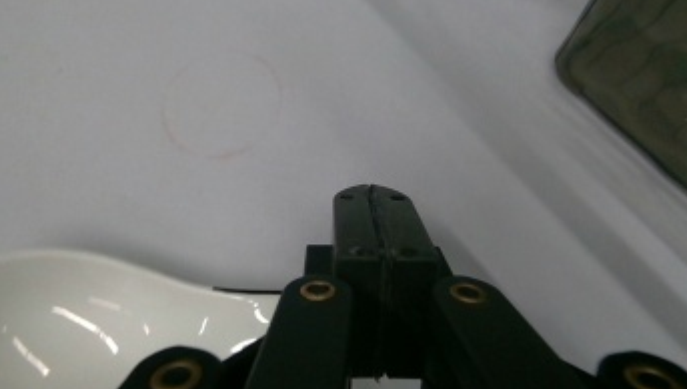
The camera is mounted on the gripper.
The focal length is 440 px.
> How far is the spot at x=653, y=97 from where the picture was taken?
A: 5.6 centimeters
B: 1.4 centimeters
C: 11.1 centimeters
D: 2.8 centimeters
C
> How far is the spot at x=467, y=183 from where the picture was taken?
A: 12.4 centimeters
B: 23.8 centimeters
A
> How far is the spot at x=543, y=13 from where the picture was taken?
A: 26.1 centimeters
B: 14.2 centimeters
B
> How far is the spot at x=249, y=211 from where the picture was taken?
A: 6.2 centimeters
B: 12.4 centimeters
B
> How far is the spot at x=465, y=89 from where the picture was taken?
A: 8.3 centimeters
B: 13.4 centimeters
B
